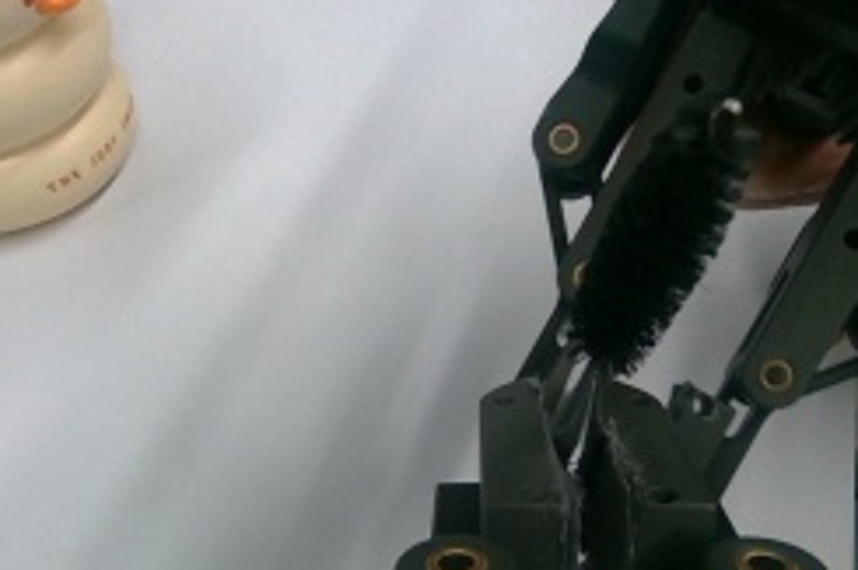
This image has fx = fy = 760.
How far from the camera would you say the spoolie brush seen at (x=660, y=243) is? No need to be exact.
9 cm

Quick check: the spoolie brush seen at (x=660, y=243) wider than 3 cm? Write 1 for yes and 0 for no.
0

